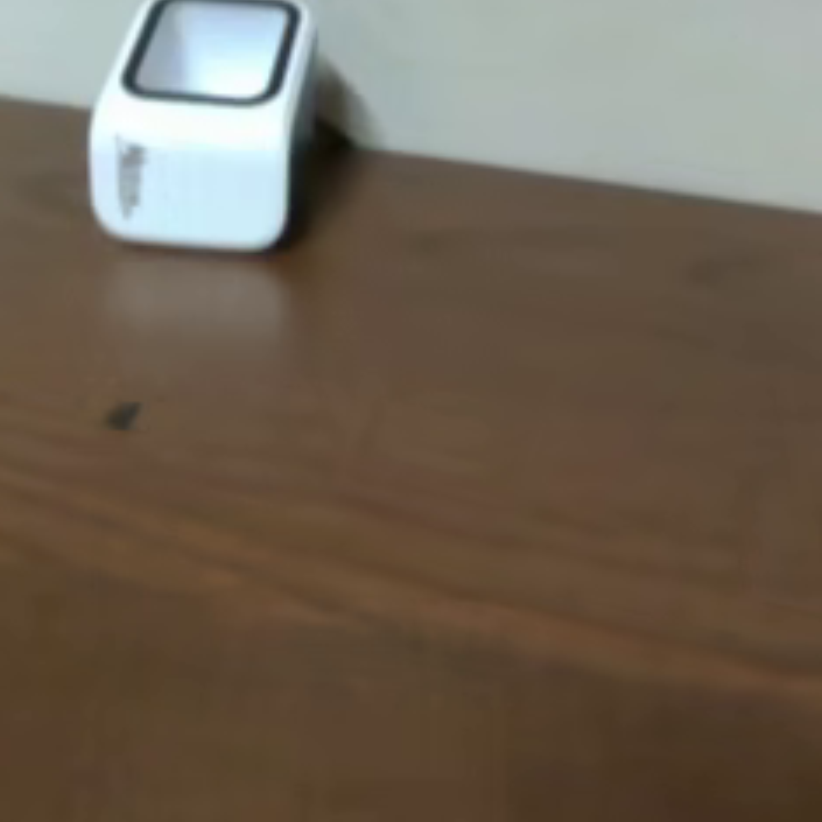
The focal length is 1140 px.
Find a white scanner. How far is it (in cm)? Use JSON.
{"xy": [201, 134], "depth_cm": 48.2}
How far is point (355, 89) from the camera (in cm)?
61.3
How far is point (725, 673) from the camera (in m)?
0.318
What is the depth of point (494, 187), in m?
0.591
